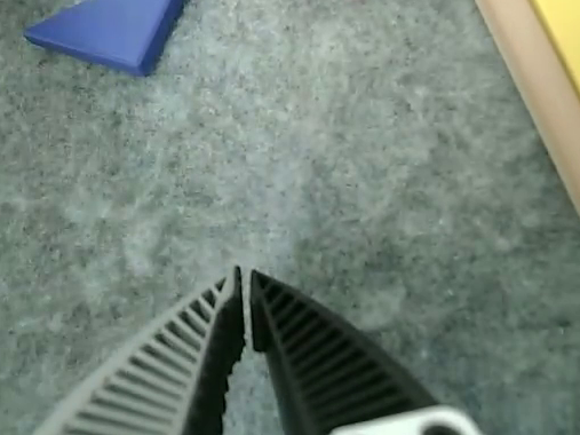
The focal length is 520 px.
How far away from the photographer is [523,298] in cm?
13.9

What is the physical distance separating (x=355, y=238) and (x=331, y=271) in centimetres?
1.2

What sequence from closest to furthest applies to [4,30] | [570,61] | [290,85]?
1. [570,61]
2. [290,85]
3. [4,30]

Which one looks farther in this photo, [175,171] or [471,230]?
[175,171]

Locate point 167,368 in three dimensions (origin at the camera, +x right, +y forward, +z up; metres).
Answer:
(-0.022, 0.093, -0.027)

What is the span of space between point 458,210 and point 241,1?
100 mm

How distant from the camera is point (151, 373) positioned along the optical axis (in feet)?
0.301

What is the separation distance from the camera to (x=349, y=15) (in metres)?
0.166

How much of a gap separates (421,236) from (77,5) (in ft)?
0.482

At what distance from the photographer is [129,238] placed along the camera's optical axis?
165 millimetres

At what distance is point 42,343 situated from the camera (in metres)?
0.163

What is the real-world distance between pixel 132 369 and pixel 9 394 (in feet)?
0.312

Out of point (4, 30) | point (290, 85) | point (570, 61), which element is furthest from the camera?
point (4, 30)

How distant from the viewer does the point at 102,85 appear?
179mm

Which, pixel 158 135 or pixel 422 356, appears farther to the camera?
pixel 158 135

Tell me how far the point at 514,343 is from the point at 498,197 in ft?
0.130

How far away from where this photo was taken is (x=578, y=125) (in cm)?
13.6

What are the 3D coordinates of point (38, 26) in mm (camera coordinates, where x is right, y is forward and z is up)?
(-90, 183, 68)

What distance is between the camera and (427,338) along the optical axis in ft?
0.464

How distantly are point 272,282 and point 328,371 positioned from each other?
34mm

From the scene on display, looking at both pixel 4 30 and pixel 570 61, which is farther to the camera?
pixel 4 30

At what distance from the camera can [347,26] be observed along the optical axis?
6.50 inches

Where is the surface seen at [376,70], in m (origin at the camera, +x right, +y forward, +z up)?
(0.027, 0.160, 0.046)
